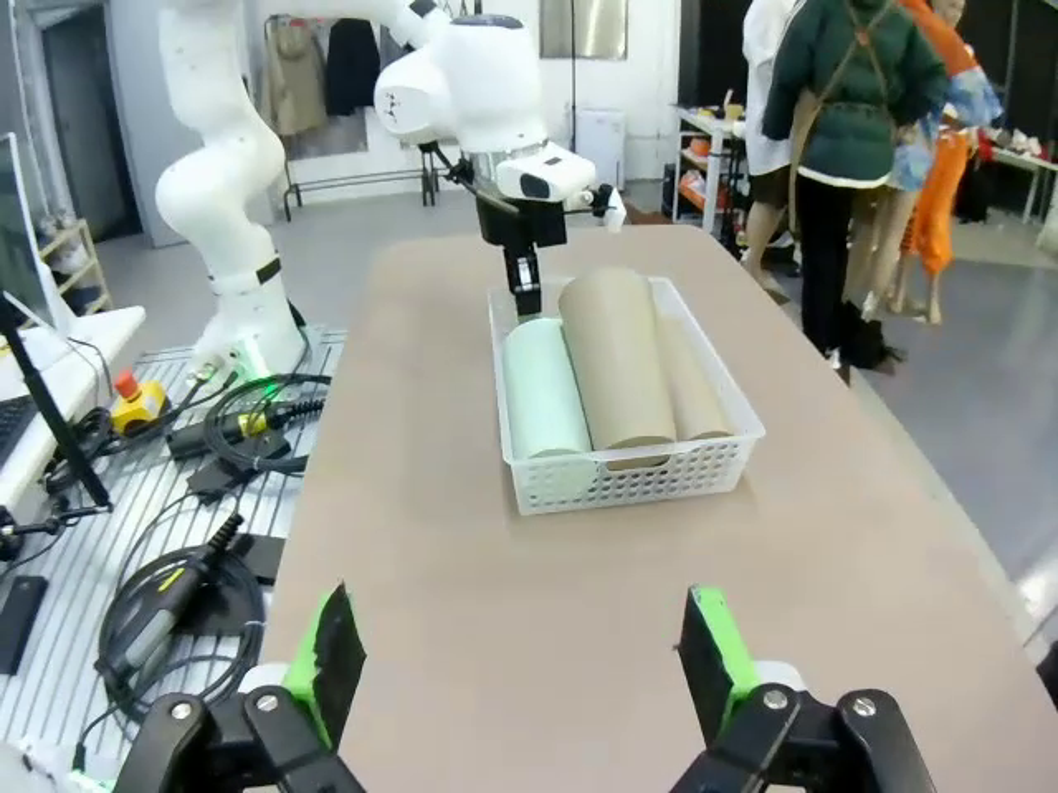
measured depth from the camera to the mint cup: 496 millimetres
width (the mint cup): 60 millimetres
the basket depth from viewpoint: 474 millimetres
